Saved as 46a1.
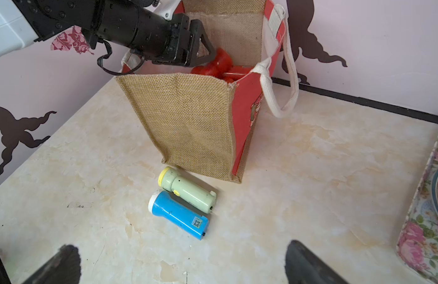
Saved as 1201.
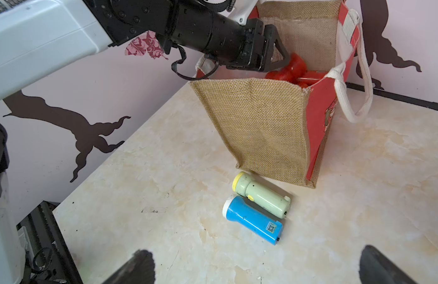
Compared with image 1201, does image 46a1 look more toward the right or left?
right
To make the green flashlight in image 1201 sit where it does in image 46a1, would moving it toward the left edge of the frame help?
yes
